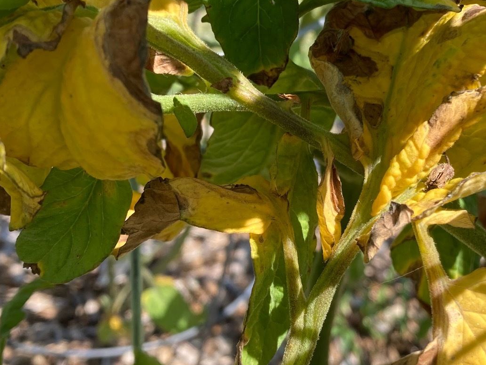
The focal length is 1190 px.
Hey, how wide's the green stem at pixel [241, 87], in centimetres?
0.6 cm
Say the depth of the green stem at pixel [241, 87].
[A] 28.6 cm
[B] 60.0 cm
A
